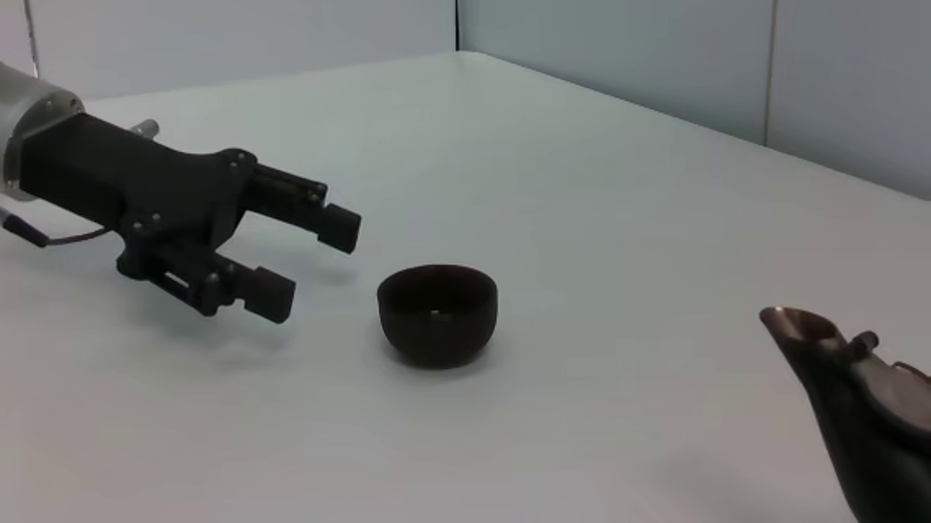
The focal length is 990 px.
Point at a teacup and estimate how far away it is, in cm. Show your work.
Pixel: (436, 311)
Endpoints: (379, 317), (495, 317)
Apparent span = 495 - 379 = 116 px
Real span ≈ 4.8 cm
Depth = focal length × real span / apparent span = 990 × 4.8 / 116 = 41.0 cm
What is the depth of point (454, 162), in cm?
66.5
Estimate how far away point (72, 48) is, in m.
0.81
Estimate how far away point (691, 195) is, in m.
0.60
